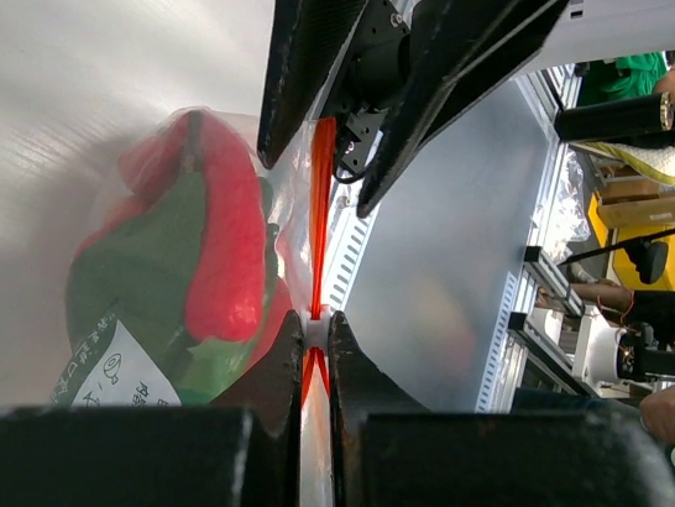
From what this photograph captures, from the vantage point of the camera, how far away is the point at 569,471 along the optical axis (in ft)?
0.105

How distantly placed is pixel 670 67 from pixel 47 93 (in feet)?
4.898

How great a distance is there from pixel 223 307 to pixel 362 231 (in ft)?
1.116

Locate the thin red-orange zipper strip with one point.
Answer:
(319, 210)

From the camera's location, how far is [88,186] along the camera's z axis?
31.9cm

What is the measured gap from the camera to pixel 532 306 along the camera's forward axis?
2.818 feet

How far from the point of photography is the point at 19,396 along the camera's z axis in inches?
11.40

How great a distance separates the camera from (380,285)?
54.8cm

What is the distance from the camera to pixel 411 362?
59.4 centimetres

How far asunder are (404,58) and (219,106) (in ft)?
0.603

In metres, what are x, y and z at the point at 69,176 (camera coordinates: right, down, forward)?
(-0.175, -0.051, 0.311)

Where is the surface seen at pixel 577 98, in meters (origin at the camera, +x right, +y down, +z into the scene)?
(0.519, -0.335, 1.058)

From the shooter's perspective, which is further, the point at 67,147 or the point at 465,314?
the point at 465,314

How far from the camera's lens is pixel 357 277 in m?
0.518

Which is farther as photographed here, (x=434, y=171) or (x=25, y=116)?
(x=434, y=171)

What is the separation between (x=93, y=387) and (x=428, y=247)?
47.5 cm

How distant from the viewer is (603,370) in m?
0.948
